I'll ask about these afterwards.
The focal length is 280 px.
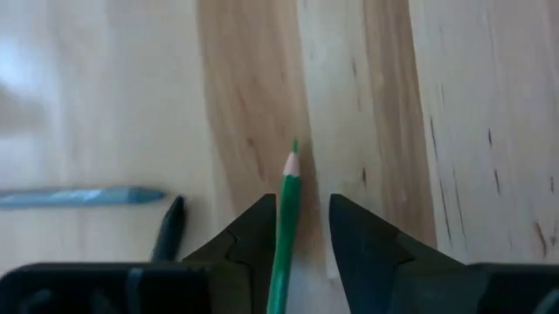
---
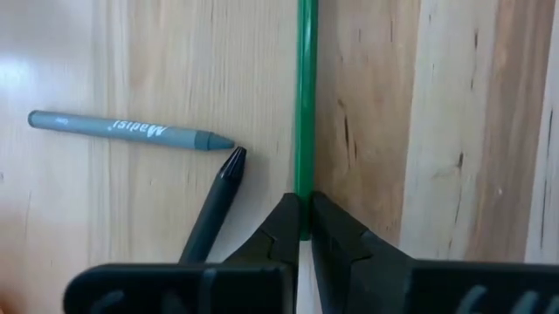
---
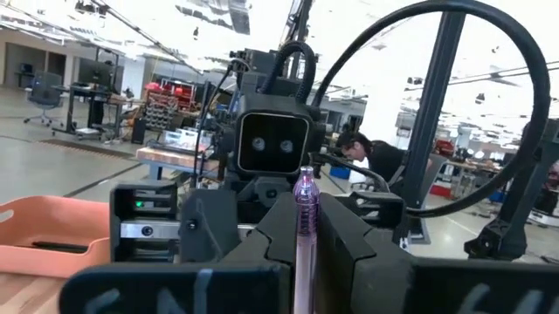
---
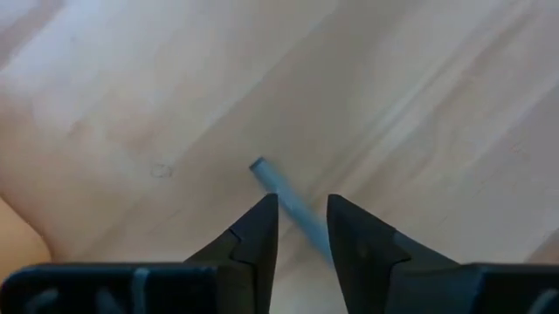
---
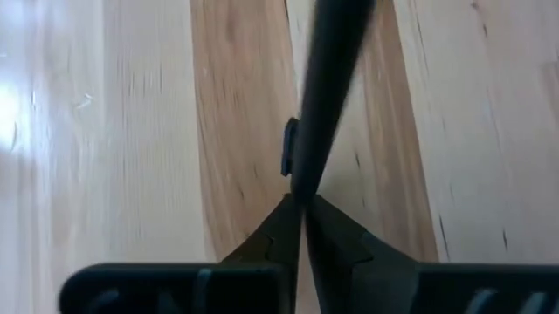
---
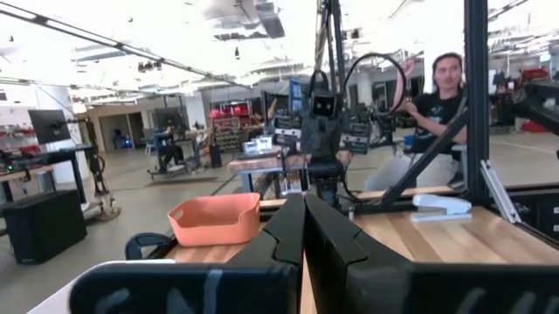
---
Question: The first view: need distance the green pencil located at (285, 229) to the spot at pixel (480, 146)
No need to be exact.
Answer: 0.08 m.

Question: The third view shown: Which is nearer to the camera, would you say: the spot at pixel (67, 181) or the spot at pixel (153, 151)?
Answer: The spot at pixel (153, 151).

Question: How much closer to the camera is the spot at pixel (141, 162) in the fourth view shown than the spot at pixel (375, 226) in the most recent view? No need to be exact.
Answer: 0.51 m.

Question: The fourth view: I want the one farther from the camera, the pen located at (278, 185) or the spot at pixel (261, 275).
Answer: The pen located at (278, 185).

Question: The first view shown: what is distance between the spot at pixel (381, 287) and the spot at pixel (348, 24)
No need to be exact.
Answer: 0.10 m.

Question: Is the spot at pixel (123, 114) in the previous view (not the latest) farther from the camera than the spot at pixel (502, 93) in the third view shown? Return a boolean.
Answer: False

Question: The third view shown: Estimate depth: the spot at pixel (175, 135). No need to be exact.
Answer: 1.76 m.

